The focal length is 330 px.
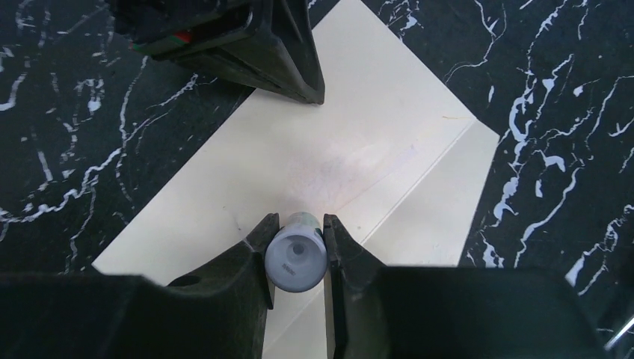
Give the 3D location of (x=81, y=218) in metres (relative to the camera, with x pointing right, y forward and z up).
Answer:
(-0.137, 0.186, -0.020)

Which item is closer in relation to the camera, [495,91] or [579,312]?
[579,312]

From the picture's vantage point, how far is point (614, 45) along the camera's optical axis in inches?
8.20

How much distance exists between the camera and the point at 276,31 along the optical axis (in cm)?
13.3

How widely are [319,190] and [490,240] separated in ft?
0.380

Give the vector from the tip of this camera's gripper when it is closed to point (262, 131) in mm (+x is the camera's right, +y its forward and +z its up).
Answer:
(-25, 43, 48)

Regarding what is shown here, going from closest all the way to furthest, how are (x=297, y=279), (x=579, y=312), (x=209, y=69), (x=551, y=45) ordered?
(x=579, y=312)
(x=297, y=279)
(x=209, y=69)
(x=551, y=45)

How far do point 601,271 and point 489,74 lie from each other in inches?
6.04

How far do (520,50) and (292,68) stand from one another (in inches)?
6.16

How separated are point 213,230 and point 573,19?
0.859ft

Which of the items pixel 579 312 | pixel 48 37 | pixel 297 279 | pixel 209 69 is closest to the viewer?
pixel 579 312

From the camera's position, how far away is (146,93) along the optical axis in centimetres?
18.6

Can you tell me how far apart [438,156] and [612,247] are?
138 millimetres

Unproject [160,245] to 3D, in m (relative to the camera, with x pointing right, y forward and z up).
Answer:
(-0.093, 0.190, -0.037)

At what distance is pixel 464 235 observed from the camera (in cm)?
20.6

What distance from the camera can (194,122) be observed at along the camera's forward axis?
0.619 ft

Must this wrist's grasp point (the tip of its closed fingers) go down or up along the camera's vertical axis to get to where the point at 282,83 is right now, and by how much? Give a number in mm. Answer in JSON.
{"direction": "up", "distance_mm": 65}

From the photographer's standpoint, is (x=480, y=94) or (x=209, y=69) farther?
(x=480, y=94)

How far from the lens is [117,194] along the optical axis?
18.7 cm

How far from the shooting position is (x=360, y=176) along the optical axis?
19.8 cm

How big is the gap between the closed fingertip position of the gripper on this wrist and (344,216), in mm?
55

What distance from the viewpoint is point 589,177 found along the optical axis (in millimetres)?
212

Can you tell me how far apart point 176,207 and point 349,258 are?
13.5 centimetres

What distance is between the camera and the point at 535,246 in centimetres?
21.1

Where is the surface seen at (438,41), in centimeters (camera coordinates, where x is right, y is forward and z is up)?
(7.5, 19.9, 8.7)

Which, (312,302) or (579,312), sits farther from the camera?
(312,302)

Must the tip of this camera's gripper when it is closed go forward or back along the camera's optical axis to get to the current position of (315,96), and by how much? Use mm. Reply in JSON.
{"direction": "forward", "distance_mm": 24}
